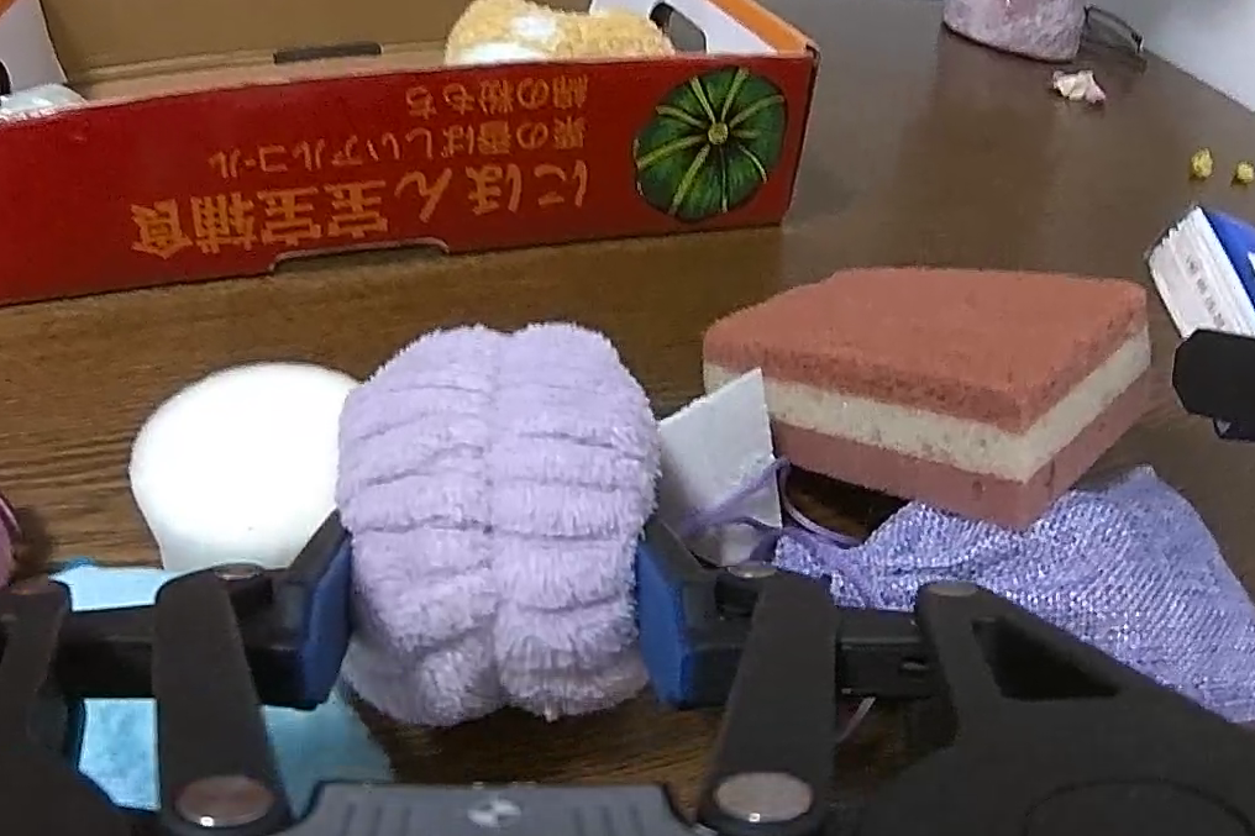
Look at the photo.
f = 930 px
### Which side of the pink-and-white sponge, left or right, should a spoon go if it must sit between the pink-and-white sponge and the yellow plush in the picture?
a: left b: right
a

### If a sideways scanning beam hits the yellow plush after the pink-and-white sponge, is it travelling toward the left or right?
a: left b: right
a

### Would the white foam puck be in the half of this photo touching the neighbouring image if the neighbour went on the left?
a: no b: yes
b

### If the white foam puck and the fluffy lilac towel roll traded places in a tray, with the white foam puck moving to where the fluffy lilac towel roll is, which way in the image would the white foam puck move, right or left?
a: right b: left
a

